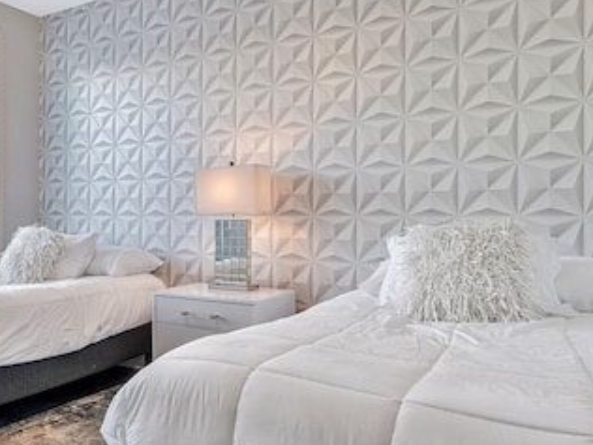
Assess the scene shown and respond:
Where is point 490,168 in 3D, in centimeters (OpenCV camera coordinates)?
(96, -28, 299)

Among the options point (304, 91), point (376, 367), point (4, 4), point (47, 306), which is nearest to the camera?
point (376, 367)

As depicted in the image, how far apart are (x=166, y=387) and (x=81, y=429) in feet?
5.39

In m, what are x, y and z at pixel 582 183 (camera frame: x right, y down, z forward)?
(1.32, -0.19, 2.85)

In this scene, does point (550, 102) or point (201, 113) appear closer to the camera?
point (550, 102)

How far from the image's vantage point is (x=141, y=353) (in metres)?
3.58

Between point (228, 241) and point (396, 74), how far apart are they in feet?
4.59

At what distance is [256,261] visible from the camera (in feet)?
11.6

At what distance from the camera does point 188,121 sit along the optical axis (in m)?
3.74

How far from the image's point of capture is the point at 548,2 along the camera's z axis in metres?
2.88

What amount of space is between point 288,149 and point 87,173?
68.0 inches

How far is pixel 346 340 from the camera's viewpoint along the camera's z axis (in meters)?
1.68

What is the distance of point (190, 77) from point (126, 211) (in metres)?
1.08

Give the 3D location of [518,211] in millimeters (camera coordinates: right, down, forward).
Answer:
(1075, -60, 2952)

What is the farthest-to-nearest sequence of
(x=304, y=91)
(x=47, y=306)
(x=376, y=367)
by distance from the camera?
1. (x=304, y=91)
2. (x=47, y=306)
3. (x=376, y=367)

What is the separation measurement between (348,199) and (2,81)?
9.54ft

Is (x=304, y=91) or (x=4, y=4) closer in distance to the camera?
(x=304, y=91)

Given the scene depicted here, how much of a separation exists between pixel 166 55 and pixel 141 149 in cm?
69

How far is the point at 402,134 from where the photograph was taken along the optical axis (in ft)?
10.4

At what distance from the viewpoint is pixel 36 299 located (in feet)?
9.15

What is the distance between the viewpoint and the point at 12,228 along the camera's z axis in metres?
4.22

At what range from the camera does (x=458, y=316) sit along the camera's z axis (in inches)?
83.9

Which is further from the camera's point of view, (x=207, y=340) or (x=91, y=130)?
(x=91, y=130)
